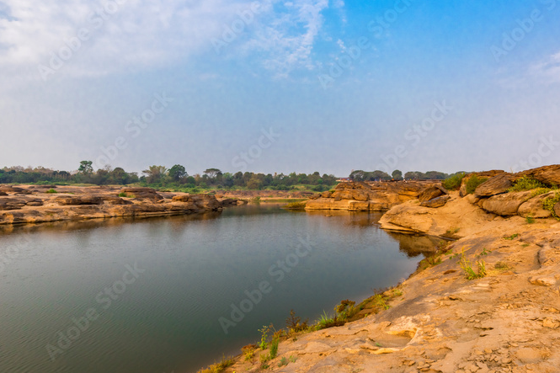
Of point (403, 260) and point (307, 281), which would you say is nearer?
point (307, 281)

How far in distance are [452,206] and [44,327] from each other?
3537 cm

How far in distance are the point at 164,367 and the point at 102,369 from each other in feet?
6.59

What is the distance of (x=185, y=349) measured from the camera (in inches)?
458

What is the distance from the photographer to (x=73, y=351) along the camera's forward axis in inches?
469

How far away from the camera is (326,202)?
68674mm

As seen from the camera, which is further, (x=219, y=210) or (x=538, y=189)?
(x=219, y=210)

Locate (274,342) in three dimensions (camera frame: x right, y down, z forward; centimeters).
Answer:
(-8, 501, 1004)

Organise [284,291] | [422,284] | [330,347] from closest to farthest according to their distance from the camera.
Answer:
1. [330,347]
2. [422,284]
3. [284,291]

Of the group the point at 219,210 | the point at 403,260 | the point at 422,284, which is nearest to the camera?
the point at 422,284

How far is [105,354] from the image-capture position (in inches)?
460

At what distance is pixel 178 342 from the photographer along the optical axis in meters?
12.2

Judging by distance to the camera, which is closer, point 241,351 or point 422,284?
point 241,351

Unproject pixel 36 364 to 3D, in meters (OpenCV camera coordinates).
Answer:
(-7.91, 5.88, 11.18)

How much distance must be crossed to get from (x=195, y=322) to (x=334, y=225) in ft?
114

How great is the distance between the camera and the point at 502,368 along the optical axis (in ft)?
16.5

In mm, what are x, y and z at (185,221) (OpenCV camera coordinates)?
(-14764, 5758, 51457)

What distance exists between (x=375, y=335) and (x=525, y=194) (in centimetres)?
1968

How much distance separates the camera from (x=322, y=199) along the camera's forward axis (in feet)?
229

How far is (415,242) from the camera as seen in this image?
97.8 ft

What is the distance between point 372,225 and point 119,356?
1501 inches

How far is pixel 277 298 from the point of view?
52.7ft

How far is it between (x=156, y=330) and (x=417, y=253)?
20.6 metres
